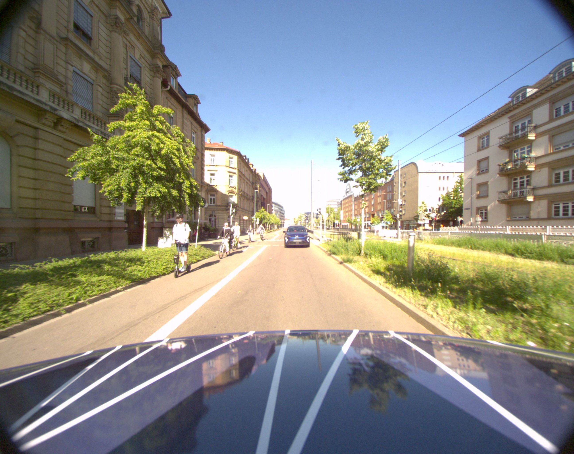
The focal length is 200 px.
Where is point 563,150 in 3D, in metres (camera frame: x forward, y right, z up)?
(18.50, 25.32, 7.23)

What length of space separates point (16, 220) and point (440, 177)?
7029cm

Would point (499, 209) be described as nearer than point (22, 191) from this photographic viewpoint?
No

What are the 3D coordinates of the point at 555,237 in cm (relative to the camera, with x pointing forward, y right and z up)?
(1050, 1392, -44)

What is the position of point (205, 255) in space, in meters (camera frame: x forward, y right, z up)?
(10.46, -4.28, -1.36)

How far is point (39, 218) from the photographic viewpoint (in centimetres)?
850

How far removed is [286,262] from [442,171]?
60.8m

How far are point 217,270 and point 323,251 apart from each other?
20.3ft

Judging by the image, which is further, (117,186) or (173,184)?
(173,184)

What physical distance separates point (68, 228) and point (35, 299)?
26.2 ft

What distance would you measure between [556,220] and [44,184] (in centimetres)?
3731

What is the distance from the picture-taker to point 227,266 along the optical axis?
8948 millimetres

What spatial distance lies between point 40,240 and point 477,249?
23.1 metres

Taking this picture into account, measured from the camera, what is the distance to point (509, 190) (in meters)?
23.2

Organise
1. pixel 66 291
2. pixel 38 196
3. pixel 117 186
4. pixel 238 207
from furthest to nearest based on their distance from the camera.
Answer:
pixel 238 207, pixel 38 196, pixel 117 186, pixel 66 291

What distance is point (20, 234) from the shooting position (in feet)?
26.4

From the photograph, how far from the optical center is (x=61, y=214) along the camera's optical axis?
365 inches

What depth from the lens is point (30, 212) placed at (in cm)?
833

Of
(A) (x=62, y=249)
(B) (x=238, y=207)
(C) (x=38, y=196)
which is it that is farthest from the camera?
(B) (x=238, y=207)

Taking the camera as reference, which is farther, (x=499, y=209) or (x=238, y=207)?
(x=238, y=207)

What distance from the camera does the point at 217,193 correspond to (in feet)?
122

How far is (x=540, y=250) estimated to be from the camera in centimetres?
933

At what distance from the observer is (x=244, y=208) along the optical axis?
144 ft
